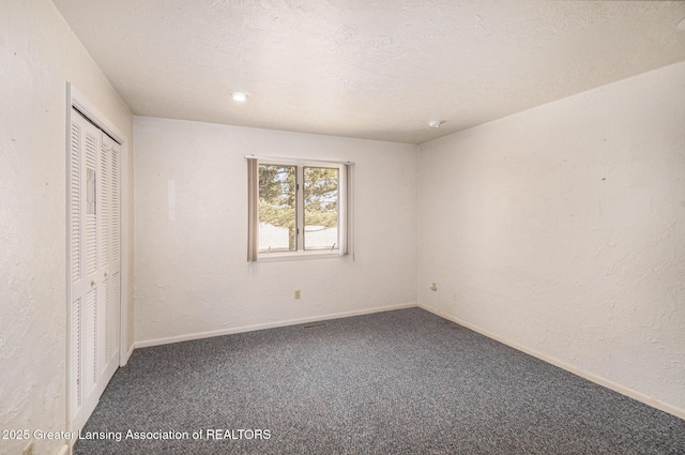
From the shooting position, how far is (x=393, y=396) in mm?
2326

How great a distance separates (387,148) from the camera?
4.36 m

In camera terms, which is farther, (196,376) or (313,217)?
(313,217)

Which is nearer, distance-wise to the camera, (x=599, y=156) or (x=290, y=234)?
(x=599, y=156)

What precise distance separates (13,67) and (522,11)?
2233 millimetres

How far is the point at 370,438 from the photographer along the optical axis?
1889 millimetres

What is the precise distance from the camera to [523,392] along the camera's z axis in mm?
2383

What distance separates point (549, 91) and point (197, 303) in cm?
390

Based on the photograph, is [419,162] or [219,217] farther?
[419,162]

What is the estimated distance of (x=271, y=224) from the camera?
3.87 m

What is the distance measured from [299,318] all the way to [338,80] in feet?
9.04

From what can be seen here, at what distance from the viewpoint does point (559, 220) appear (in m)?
2.78

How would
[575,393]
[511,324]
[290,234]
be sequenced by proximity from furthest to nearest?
[290,234]
[511,324]
[575,393]

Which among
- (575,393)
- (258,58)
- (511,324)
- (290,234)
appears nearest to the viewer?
(258,58)

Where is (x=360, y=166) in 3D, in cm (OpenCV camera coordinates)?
(24, -82, 419)

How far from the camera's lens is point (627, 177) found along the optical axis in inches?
92.5

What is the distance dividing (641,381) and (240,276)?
3.63 m

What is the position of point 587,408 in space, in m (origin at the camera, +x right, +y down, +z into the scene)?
(1.71, 1.26, 2.19)

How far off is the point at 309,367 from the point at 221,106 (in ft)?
8.23

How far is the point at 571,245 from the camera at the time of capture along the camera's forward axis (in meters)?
2.70

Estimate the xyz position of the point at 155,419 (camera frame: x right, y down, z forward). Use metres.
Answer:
(-1.23, 1.26, 2.06)

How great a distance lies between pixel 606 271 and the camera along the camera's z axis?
2.46 m

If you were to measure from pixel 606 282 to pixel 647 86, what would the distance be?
146 cm
